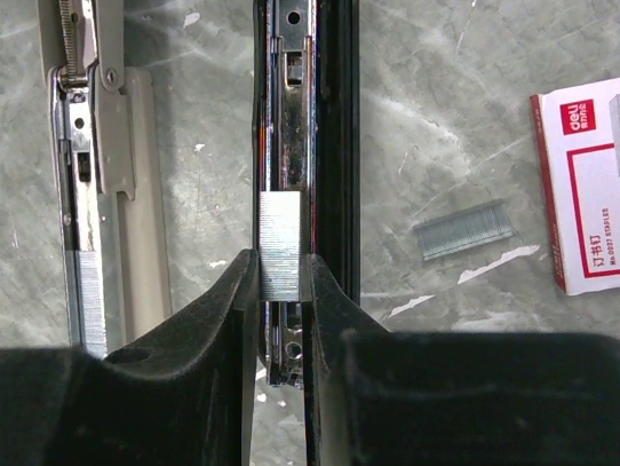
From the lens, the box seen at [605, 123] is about 156 millimeters away.
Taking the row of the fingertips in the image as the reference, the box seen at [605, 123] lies above it.
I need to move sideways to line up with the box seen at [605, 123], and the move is 102 millimeters right.
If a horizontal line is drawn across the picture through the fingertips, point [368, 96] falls above it.
